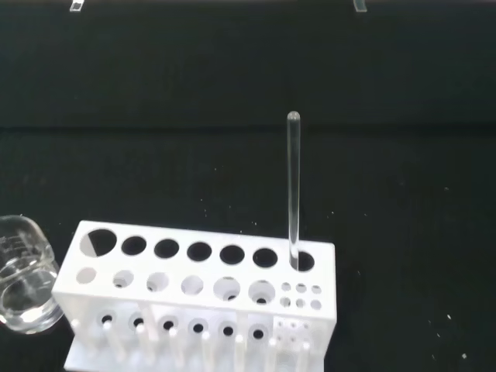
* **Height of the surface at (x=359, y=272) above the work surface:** 0 millimeters.
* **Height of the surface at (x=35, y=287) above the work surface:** 54 millimeters.
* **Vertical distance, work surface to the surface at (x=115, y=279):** 85 millimeters.
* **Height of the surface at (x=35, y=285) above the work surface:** 56 millimeters.
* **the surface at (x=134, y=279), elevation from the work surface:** 89 millimeters.
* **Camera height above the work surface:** 436 millimeters.
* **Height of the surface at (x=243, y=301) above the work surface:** 90 millimeters.
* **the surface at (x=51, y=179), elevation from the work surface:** 0 millimeters.
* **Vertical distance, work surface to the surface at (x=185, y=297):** 90 millimeters.
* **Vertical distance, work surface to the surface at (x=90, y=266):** 88 millimeters.
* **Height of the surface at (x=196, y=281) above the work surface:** 82 millimeters.
